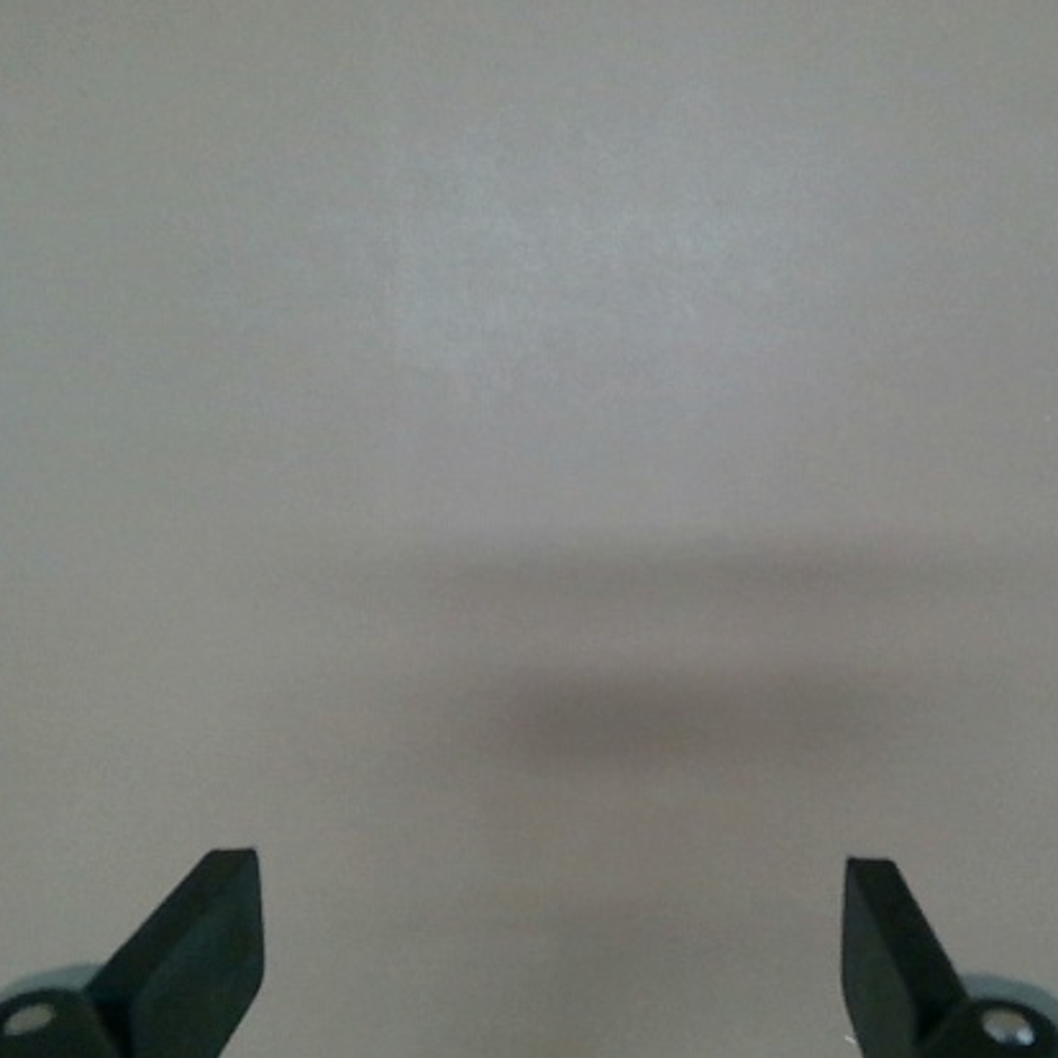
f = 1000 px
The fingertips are 0.398 meters off the work surface.
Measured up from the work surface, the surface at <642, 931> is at 0.000 meters.
